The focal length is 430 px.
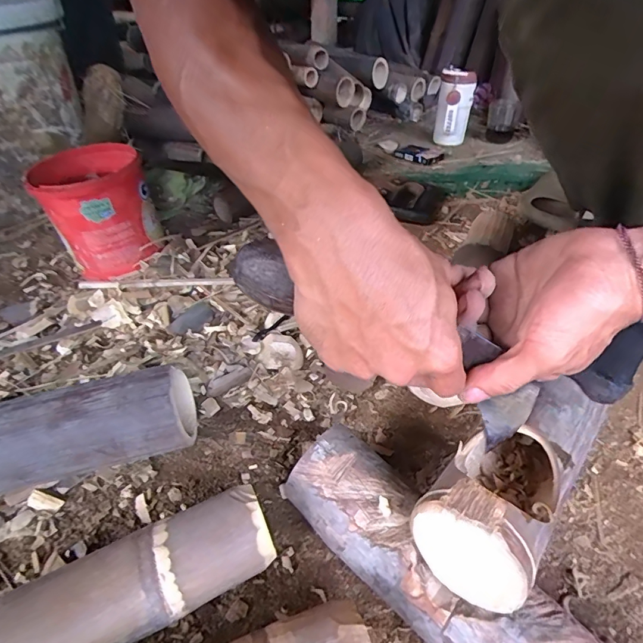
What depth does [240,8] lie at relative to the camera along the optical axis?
233 mm

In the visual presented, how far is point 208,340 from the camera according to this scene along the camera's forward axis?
1.660ft

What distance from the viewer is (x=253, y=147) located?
0.726 ft

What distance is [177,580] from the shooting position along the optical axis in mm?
266

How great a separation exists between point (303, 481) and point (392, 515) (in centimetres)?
7.2

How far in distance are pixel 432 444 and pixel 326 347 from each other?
0.225 meters

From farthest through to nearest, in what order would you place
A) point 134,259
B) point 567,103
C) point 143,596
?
point 134,259, point 143,596, point 567,103

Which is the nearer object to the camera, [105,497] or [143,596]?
[143,596]

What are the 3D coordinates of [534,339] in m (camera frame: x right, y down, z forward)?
(0.116, 0.010, 0.233)

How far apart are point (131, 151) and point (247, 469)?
491mm

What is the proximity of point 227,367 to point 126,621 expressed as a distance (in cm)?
24.6

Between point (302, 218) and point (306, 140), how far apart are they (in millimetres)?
40

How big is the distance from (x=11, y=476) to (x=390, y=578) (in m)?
0.293

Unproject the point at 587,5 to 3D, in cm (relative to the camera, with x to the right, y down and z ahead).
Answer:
(9.2, -10.9, 14.7)

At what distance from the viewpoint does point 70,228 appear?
547mm

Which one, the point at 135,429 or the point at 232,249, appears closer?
the point at 135,429

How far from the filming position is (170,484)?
37.7cm

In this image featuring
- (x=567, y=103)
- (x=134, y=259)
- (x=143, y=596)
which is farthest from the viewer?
(x=134, y=259)

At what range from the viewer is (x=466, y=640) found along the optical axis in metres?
0.254

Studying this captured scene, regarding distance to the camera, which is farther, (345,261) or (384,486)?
(384,486)

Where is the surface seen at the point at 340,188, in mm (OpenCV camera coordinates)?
(9, -63, 202)

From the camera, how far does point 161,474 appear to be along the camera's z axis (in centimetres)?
38.4

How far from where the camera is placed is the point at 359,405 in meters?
0.449
